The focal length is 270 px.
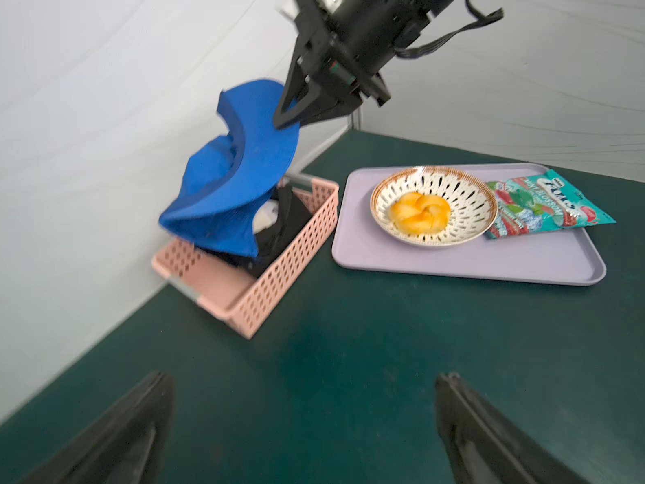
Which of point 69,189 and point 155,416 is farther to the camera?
point 69,189

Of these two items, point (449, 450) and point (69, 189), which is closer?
point (449, 450)

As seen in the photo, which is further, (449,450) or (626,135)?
(626,135)

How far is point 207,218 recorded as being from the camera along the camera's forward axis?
0.285 meters

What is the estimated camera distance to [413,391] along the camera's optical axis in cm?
34.3

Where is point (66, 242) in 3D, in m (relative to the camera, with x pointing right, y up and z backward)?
(-0.380, -0.001, -0.380)

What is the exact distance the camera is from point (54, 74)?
12.20 inches

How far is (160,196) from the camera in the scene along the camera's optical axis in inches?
18.51

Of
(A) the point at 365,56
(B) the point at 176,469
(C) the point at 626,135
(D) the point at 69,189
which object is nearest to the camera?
(A) the point at 365,56

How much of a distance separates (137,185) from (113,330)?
24.3 cm

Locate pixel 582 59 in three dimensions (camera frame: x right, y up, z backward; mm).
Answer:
(439, 291, -489)

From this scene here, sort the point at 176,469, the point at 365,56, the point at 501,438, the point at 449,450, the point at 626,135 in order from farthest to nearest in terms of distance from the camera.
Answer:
the point at 626,135 → the point at 176,469 → the point at 365,56 → the point at 449,450 → the point at 501,438

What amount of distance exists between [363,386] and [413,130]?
62.9 cm

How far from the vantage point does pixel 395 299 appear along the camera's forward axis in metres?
0.425

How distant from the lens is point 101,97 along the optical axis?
35.6cm

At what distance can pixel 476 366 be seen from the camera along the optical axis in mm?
352

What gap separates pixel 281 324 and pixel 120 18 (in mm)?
461

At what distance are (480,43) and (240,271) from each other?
24.64 inches

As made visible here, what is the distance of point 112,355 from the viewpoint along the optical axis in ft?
1.404

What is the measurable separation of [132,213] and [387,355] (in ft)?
1.484

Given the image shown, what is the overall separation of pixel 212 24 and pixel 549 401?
2.215ft

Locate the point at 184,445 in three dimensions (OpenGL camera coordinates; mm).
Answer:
(-172, -236, -335)

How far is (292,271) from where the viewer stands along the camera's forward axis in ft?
1.485
